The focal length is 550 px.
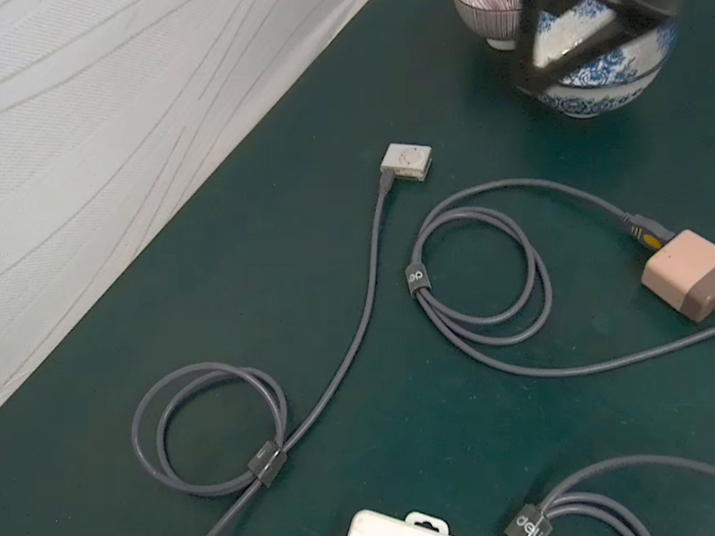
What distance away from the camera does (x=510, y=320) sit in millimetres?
399

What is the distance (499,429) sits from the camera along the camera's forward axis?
0.354 meters

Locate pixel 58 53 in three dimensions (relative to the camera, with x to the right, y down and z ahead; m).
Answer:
(-0.229, -0.151, 0.434)

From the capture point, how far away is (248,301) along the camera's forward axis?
18.11 inches

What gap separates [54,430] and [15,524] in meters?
0.068

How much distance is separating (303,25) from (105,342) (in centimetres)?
38.9

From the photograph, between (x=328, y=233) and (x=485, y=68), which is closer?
(x=328, y=233)

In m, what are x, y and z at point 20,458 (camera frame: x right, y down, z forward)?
(-0.264, 0.141, 0.416)

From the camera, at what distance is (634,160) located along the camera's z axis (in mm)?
460

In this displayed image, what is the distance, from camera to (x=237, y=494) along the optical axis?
0.364m

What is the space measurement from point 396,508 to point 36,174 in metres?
0.367

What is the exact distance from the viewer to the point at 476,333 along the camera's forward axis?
394 mm

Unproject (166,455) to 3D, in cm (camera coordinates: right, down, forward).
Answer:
(-13.9, 12.9, 38.9)

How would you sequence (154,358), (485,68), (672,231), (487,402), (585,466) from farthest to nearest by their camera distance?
(485,68)
(154,358)
(672,231)
(487,402)
(585,466)

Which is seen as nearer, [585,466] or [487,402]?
[585,466]

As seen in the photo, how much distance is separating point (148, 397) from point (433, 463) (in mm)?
228

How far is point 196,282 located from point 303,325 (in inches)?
4.48

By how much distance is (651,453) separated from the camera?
12.88 inches

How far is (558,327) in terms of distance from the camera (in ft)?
1.274

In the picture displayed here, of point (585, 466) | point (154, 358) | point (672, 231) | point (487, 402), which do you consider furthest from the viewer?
point (154, 358)

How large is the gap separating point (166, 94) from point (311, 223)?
17.9cm

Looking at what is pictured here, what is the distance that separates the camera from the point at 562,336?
383mm

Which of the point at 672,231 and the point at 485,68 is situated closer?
the point at 672,231
